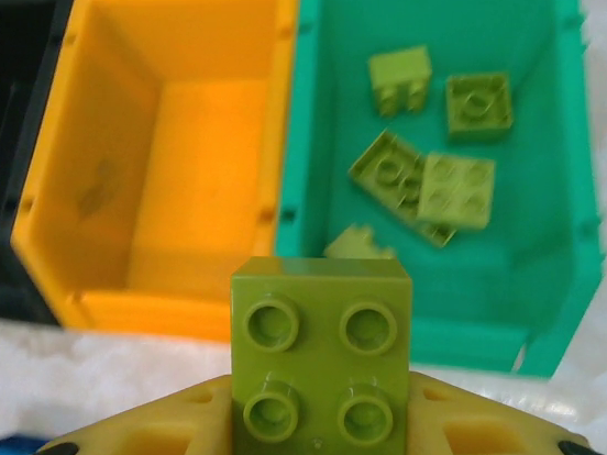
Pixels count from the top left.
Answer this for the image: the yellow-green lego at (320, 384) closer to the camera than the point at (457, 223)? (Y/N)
Y.

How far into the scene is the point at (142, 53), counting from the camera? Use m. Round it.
0.26 m.

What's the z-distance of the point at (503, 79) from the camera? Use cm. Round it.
23 cm.

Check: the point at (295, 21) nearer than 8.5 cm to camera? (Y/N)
N.

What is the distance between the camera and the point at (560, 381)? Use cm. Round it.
21 cm.

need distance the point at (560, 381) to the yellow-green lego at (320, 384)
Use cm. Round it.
19 cm.

